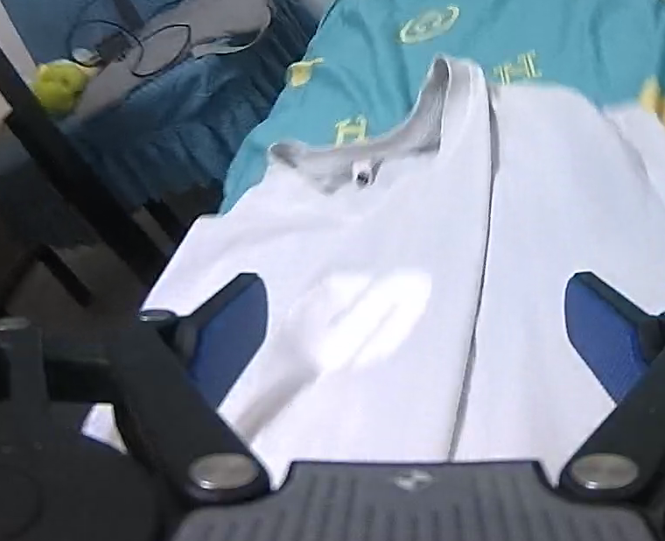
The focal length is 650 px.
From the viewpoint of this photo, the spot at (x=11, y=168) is 1.146 m away.
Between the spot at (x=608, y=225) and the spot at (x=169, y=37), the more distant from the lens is the spot at (x=169, y=37).
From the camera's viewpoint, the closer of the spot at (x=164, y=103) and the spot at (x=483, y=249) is the spot at (x=483, y=249).
